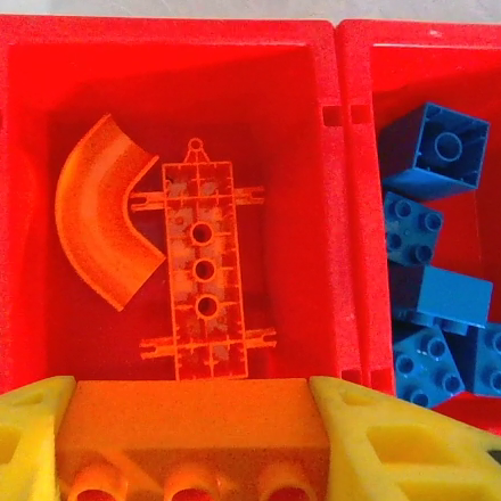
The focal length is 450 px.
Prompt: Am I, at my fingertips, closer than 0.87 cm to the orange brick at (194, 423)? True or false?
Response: false

